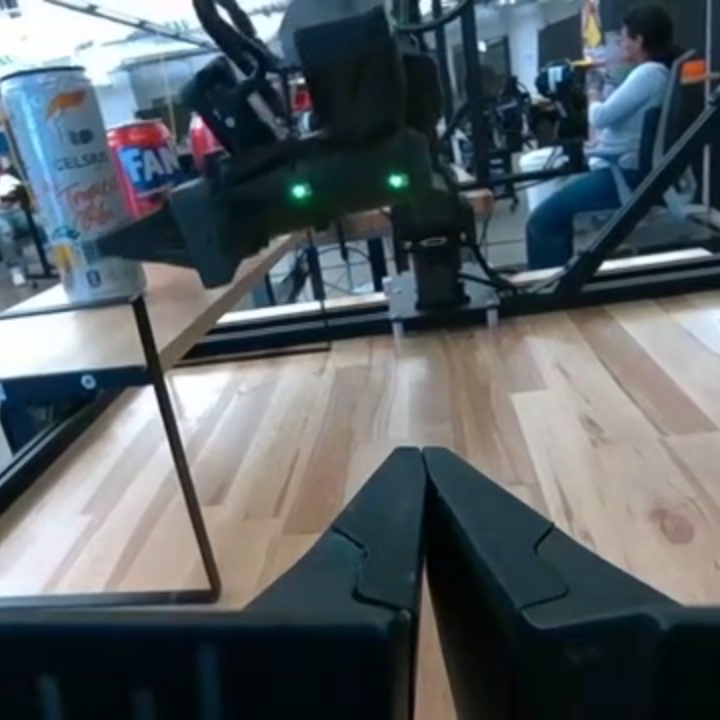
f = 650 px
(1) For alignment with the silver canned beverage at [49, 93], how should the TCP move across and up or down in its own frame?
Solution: left by 20.6 centimetres, then up by 7.8 centimetres
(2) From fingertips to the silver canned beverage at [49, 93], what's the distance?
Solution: roughly 39.8 centimetres
